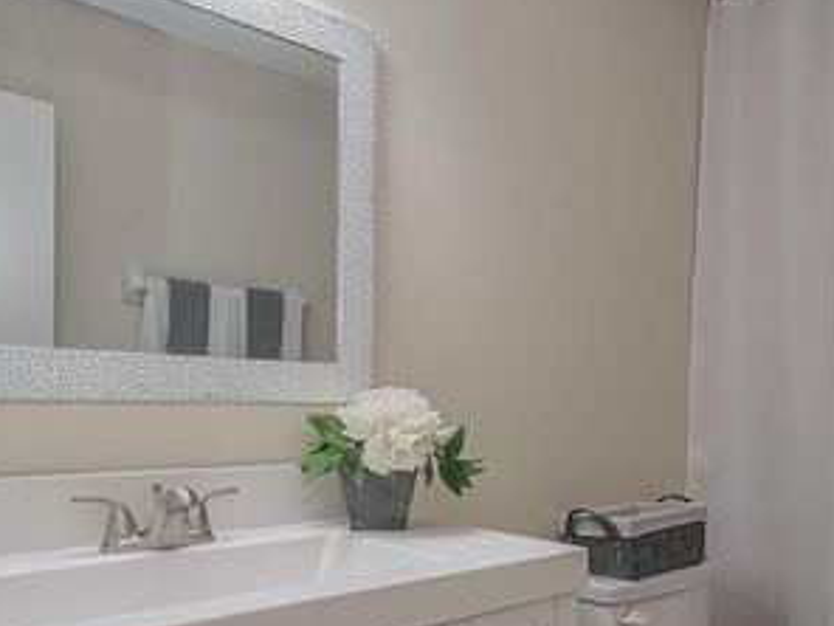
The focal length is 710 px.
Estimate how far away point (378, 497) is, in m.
1.217
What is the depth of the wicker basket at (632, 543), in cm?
157.8
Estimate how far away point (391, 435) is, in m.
1.174
